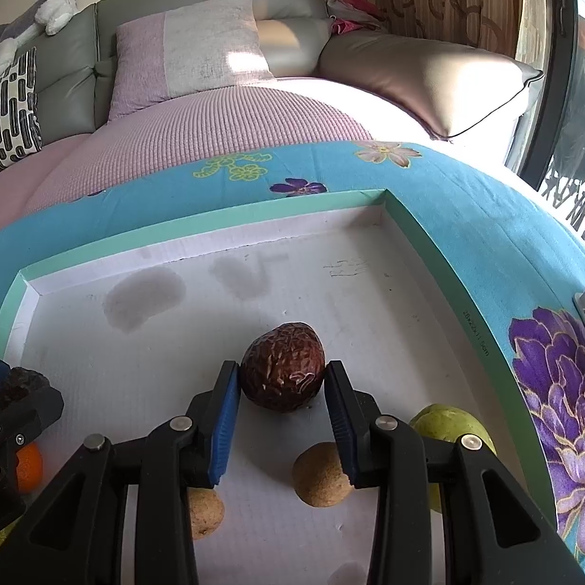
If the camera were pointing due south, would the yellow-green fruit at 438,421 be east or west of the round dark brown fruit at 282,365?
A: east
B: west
B: west

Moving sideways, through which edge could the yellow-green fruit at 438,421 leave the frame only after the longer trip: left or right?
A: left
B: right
A: left

